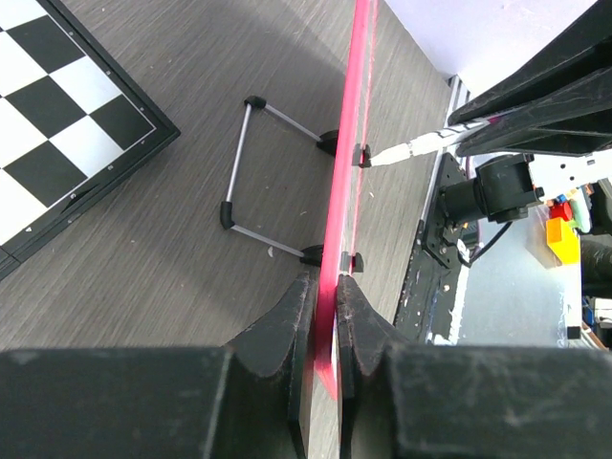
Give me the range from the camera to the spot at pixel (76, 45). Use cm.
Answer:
Its depth is about 32.7 centimeters.
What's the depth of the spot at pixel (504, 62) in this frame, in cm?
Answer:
It's roughly 74.1 centimeters from the lens.
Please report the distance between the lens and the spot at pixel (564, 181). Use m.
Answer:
Depth: 0.488 meters.
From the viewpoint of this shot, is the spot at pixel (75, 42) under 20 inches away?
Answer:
yes
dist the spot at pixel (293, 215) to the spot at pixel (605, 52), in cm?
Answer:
About 31.0 centimeters, straight-line.
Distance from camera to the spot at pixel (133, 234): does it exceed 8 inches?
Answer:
yes
